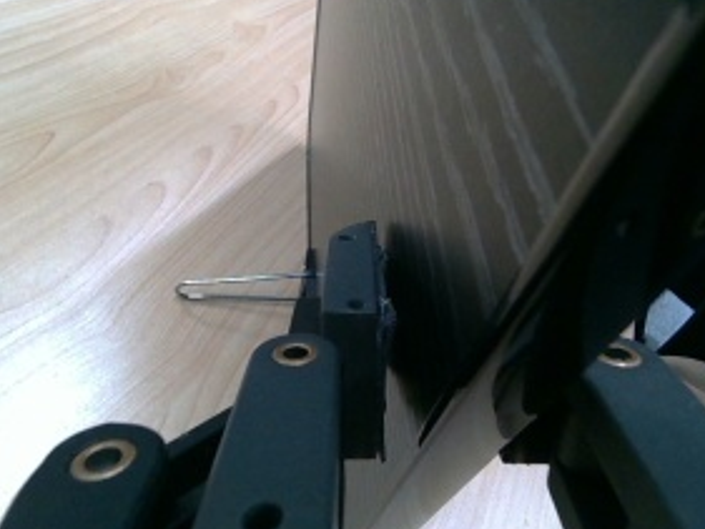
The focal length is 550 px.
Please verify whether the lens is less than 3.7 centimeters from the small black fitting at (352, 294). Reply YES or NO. NO.
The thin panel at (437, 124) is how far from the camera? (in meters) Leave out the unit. 0.083
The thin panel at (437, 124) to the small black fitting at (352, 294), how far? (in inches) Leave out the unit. 1.2
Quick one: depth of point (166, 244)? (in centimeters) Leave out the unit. 30.6
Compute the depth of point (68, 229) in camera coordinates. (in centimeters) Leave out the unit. 28.5
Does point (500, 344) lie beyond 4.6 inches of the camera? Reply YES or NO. NO.
